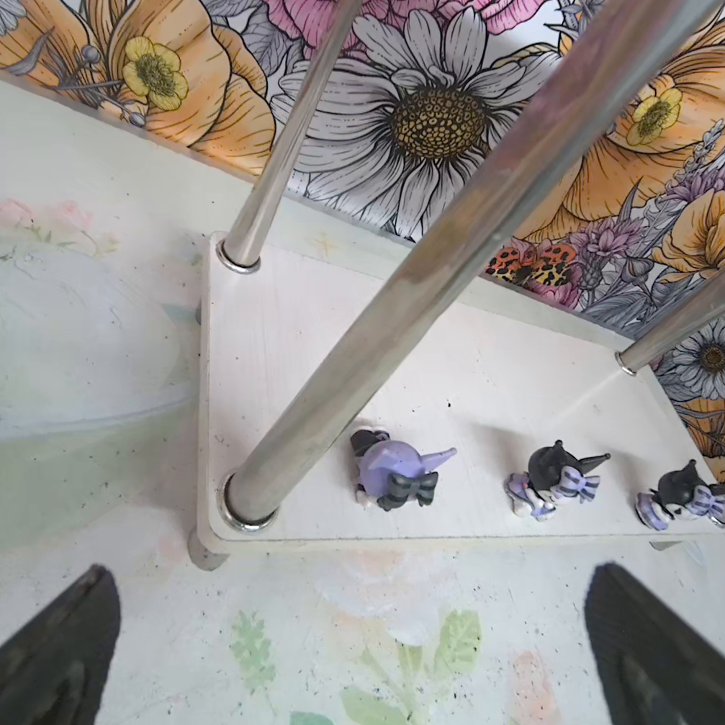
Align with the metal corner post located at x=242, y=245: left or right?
Left.
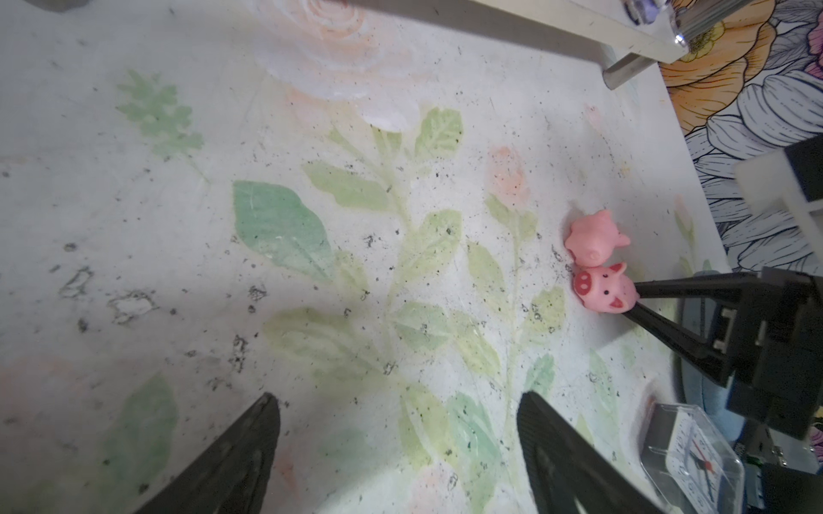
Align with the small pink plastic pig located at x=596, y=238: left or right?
Right.
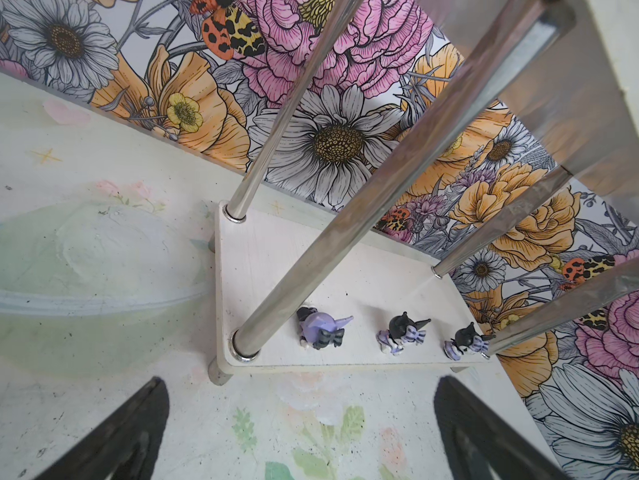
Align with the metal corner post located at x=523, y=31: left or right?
Right.
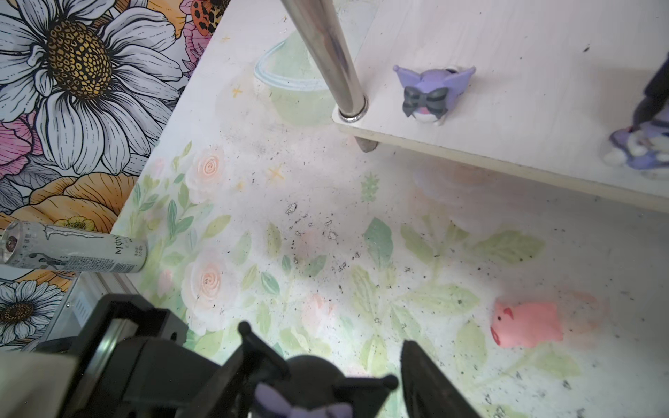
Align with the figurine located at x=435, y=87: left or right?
Right.
